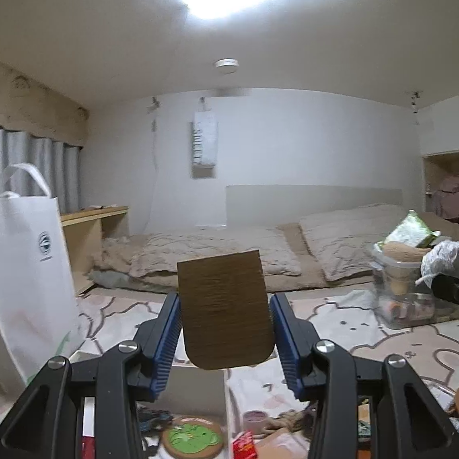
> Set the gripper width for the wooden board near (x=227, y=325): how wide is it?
around 4.0 centimeters
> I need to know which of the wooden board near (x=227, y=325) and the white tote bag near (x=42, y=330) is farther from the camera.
the white tote bag
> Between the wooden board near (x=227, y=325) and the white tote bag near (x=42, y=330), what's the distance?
around 44.3 centimeters
